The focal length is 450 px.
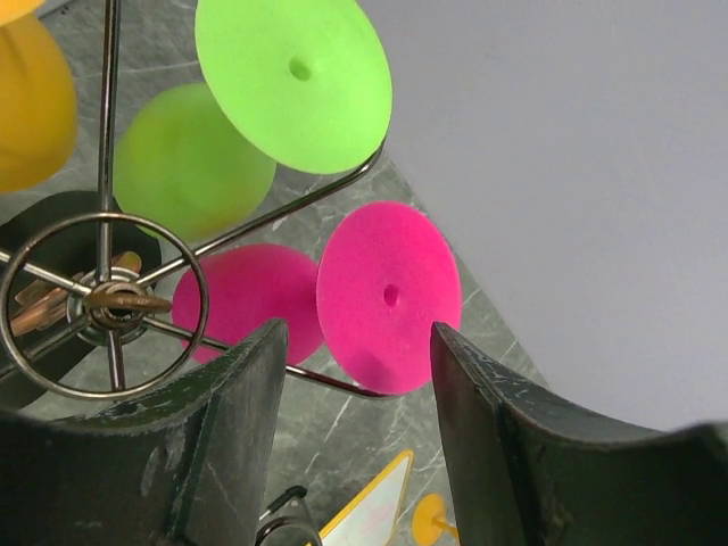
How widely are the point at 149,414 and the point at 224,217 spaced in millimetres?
188

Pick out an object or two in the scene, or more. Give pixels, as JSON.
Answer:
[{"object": "green glass", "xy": [294, 77]}, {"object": "orange glass", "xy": [29, 108]}]

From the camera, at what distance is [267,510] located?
497 mm

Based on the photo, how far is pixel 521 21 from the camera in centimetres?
42.4

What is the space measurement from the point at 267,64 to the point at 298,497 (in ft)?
1.65

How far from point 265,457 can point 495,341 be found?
0.74m

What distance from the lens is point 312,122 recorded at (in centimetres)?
15.2

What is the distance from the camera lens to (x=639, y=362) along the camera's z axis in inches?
27.69

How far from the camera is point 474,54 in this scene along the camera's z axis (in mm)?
475

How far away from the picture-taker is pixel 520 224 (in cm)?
62.5

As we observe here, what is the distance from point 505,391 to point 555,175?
50.9cm

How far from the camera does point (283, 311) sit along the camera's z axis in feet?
0.73

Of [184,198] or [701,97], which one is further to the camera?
[701,97]

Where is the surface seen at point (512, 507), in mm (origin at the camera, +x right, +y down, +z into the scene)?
(25, 39, 74)

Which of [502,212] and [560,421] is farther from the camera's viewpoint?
[502,212]

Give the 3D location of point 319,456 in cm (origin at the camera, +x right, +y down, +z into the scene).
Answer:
(-5.4, 22.3, 54.8)

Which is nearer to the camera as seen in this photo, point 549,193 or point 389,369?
point 389,369

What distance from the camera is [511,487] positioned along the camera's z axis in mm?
74
